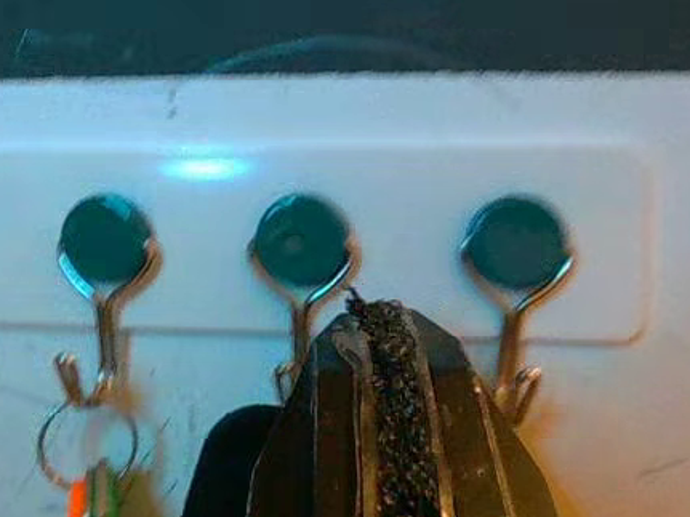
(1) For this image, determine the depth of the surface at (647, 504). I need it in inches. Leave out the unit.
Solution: 5.3
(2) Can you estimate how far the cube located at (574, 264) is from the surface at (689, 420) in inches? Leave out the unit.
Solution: no cube in view
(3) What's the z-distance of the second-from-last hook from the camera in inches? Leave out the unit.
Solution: 5.3
